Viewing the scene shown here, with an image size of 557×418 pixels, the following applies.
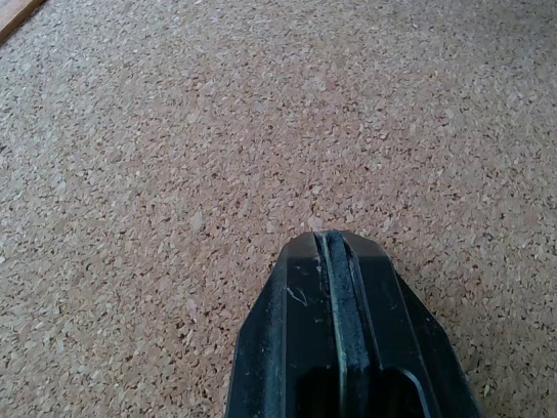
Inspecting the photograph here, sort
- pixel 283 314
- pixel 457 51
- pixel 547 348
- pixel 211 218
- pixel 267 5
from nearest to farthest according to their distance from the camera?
1. pixel 283 314
2. pixel 547 348
3. pixel 211 218
4. pixel 457 51
5. pixel 267 5

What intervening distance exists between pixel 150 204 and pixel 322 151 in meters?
0.05

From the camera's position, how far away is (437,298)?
9.9 cm

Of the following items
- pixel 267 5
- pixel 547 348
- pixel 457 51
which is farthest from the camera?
pixel 267 5

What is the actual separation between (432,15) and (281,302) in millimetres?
131

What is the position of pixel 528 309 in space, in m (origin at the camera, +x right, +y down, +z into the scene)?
(0.061, 0.025, 0.096)

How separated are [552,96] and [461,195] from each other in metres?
0.05

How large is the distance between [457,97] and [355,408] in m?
0.11

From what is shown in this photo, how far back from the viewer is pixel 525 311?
0.315 ft

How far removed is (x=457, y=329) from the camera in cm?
9.5

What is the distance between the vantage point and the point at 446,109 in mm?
128

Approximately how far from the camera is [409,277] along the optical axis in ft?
0.34

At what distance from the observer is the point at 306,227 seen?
0.11 meters

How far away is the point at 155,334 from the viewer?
0.330 feet

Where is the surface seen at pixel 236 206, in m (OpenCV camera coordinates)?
(-0.012, -0.001, 0.117)

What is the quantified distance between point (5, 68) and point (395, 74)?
0.474 ft

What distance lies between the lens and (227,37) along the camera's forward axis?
15.3 centimetres

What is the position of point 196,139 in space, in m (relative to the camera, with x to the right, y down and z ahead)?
(-0.026, -0.022, 0.130)

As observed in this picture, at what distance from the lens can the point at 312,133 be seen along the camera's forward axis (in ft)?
0.42

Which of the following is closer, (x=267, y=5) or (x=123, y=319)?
(x=123, y=319)

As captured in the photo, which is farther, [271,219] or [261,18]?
[261,18]

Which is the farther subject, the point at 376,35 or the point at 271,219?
the point at 376,35

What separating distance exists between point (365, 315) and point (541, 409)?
0.06m
